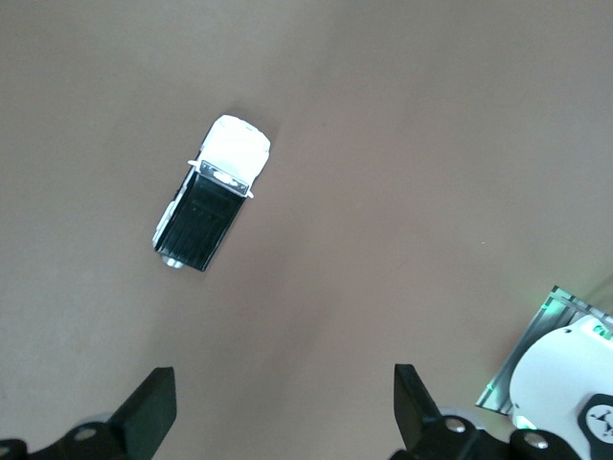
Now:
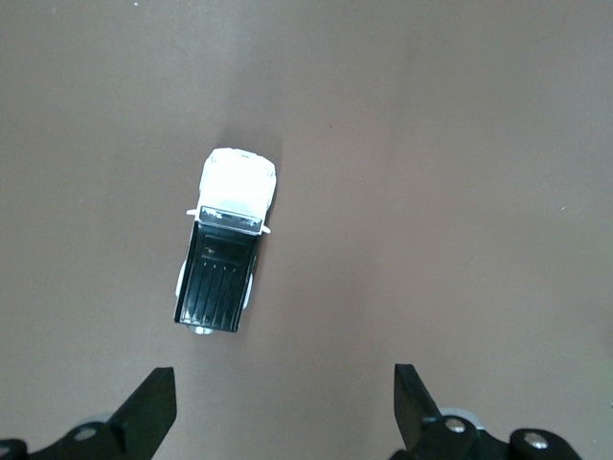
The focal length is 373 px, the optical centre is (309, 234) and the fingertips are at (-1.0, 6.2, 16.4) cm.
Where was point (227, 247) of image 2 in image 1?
[216, 200]
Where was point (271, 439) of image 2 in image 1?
[201, 371]
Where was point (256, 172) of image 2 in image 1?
[254, 145]
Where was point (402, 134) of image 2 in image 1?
[378, 148]
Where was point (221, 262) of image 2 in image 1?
[208, 211]
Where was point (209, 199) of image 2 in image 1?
[210, 156]
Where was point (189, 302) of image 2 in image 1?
[171, 237]
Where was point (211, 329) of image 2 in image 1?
[182, 263]
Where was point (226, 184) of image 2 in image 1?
[228, 148]
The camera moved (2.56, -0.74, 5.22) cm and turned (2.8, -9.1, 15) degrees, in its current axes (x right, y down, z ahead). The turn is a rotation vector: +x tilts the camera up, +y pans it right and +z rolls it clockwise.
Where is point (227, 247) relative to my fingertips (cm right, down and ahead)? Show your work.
Match in image 1: (216, 200)
Lens distortion: small
With the camera's turn undone = (216, 200) rotated by (-2.8, 9.1, -15) degrees = (273, 236)
Disparity in x = 273 - 227 = 46 px
Pixels from centre = 273 - 309 = -36 px
Depth = (focal length * move right - pixels from centre * move ahead) / disparity = (373 * 2.56 - (-36) * 5.22) / 46 = (954.88 - (-187.92)) / 46 = 1142.8 / 46 = 24.8 cm
Right of the camera = (x - centre x) * depth / focal length = (227 - 309) * 24.8 / 373 = -5.5 cm
Down from the camera = (y - centre y) * depth / focal length = (247 - 234) * 24.8 / 373 = 0.9 cm
From the fingertips = (right, down, depth) - fingertips = (-5.5, 0.9, 24.8) - (-1.0, 6.2, 16.4) = (-4.5, -5.3, 8.4) cm
If I closed now, would that point be between the fingertips? no
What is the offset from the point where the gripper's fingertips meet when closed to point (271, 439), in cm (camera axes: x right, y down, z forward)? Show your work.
Match in image 1: (201, 371)
Lens distortion: small
With the camera's turn undone = (201, 371) rotated by (-2.8, 9.1, -15) degrees = (301, 404)
Disparity in y = 404 - 439 = -35 px
Pixels from centre = 404 - 234 = 170 px
Depth = (focal length * move down - pixels from centre * move ahead) / disparity = (373 * (-0.74) - 170 * 5.22) / (-35) = (-276.02 - 887.4) / (-35) = -1163.42 / (-35) = 33.2 cm
Right of the camera ~ -3.4 cm
Down from the camera ~ 18.5 cm
From the fingertips = (right, down, depth) - fingertips = (-3.4, 18.5, 33.2) - (-1.0, 6.2, 16.4) = (-2.4, 12.3, 16.8) cm
If I closed now, would that point be between the fingertips? no
